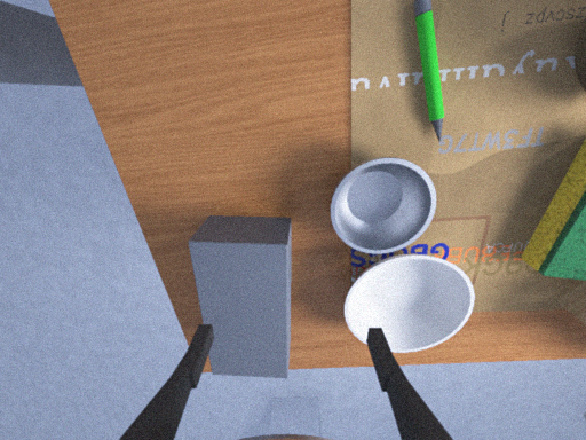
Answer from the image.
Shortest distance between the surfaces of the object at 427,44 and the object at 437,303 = 9 centimeters
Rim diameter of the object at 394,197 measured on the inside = 7 centimeters
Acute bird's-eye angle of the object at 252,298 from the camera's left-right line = 90 deg
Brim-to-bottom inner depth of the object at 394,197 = 3 centimeters
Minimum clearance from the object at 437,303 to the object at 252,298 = 5 centimeters
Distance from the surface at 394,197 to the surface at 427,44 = 11 centimeters
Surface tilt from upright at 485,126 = 90 deg
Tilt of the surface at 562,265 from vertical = 90 deg
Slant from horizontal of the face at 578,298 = 90 deg
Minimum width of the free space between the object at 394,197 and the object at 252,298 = 4 centimeters
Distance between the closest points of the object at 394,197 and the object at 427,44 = 3 centimeters
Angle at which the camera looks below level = 65 deg
